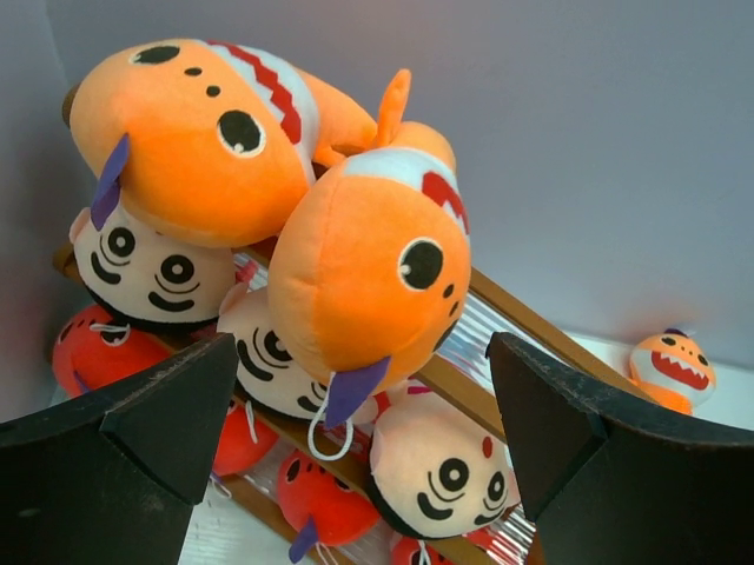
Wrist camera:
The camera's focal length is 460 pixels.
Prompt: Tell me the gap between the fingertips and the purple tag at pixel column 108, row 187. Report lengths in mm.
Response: My estimate: 127 mm.

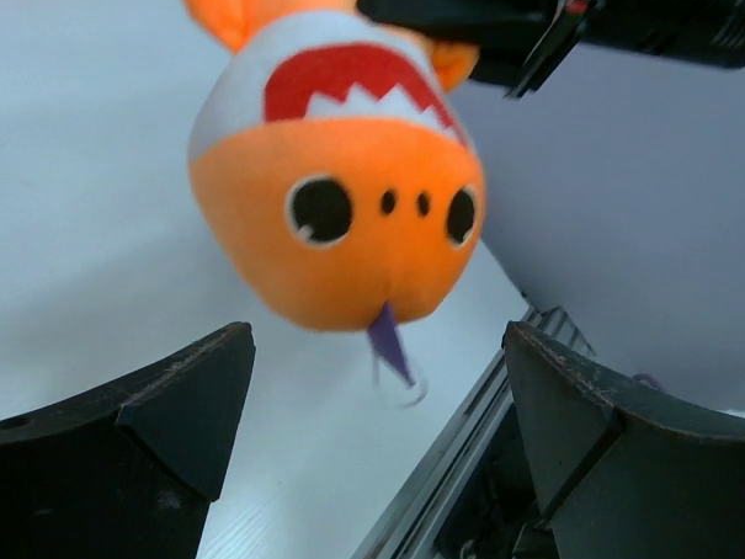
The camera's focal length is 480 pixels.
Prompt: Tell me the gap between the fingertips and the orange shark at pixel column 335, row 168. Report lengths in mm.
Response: My estimate: 53 mm.

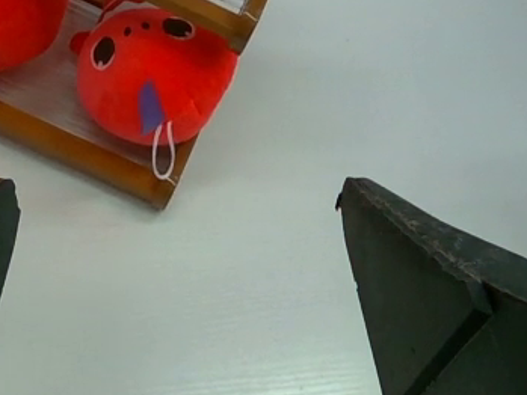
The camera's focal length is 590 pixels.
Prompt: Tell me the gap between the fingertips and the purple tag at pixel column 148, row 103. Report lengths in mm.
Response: My estimate: 238 mm.

